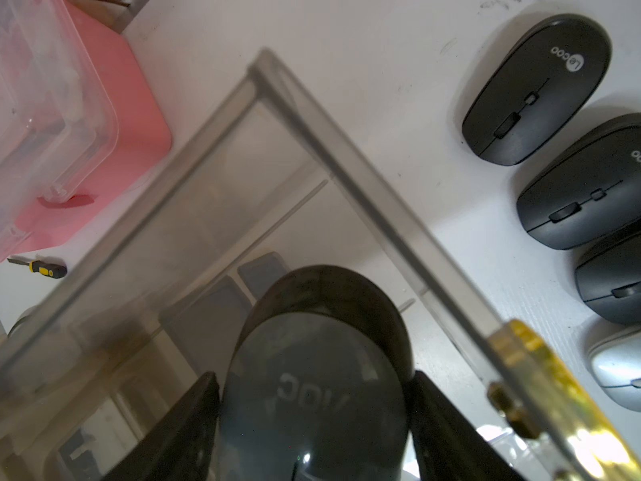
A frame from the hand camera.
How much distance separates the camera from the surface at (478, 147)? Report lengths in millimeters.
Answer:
210 millimeters
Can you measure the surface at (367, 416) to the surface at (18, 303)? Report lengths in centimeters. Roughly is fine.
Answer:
58 centimeters
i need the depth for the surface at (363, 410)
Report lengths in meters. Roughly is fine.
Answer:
0.08 meters
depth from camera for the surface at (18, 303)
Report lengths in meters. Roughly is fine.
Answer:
0.39 meters
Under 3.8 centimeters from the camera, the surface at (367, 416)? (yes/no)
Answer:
No
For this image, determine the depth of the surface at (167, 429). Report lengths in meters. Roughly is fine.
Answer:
0.07 meters
